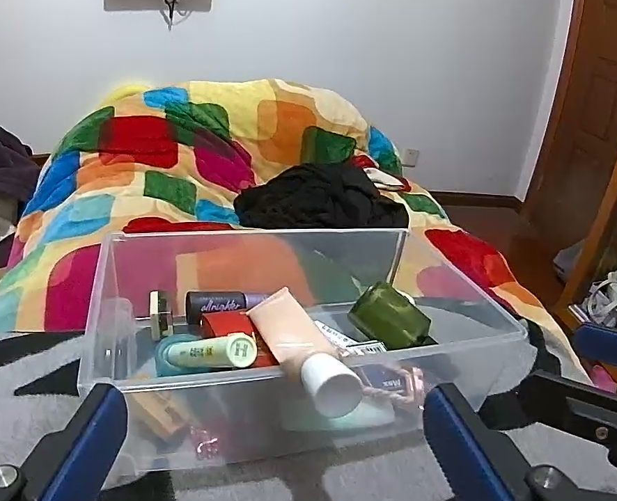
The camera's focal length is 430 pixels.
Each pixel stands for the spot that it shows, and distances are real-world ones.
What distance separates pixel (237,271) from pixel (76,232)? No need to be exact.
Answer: 37 cm
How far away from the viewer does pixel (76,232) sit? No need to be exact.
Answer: 57 cm
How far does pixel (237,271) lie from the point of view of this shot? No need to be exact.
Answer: 33 cm
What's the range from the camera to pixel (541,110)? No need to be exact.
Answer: 218 cm
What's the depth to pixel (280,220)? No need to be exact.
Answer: 67 cm
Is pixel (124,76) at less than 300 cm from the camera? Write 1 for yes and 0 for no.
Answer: 1
